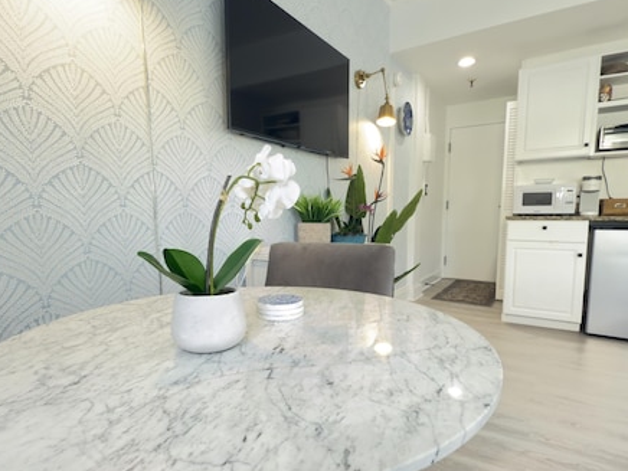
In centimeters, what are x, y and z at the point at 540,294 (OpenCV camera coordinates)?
(188, 50, 300)

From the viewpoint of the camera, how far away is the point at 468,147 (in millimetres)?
4964

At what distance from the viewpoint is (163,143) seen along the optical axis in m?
1.49

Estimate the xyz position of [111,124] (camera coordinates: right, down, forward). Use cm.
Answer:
(-74, -40, 132)

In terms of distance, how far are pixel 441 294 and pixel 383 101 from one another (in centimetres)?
225

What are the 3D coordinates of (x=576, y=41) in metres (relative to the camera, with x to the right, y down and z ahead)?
(2.17, -1.59, 3.13)

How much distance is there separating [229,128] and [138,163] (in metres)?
0.48

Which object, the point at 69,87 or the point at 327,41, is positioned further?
the point at 327,41

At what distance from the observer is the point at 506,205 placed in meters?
4.11

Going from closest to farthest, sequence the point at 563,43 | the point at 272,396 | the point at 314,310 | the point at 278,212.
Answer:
1. the point at 272,396
2. the point at 278,212
3. the point at 314,310
4. the point at 563,43

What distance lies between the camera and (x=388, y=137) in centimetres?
332

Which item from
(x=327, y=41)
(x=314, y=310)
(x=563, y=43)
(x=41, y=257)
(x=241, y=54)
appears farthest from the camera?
(x=563, y=43)

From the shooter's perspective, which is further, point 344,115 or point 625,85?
point 625,85

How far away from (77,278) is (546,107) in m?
3.64

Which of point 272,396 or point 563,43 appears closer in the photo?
point 272,396

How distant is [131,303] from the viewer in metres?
0.99

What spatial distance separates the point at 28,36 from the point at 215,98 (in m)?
0.73

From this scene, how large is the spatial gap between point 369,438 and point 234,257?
0.40m

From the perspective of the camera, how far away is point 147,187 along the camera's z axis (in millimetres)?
1438

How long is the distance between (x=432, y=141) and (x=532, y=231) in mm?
1881

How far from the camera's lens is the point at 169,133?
151 centimetres

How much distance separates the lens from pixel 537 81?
3.20m

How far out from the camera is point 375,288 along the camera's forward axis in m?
1.24
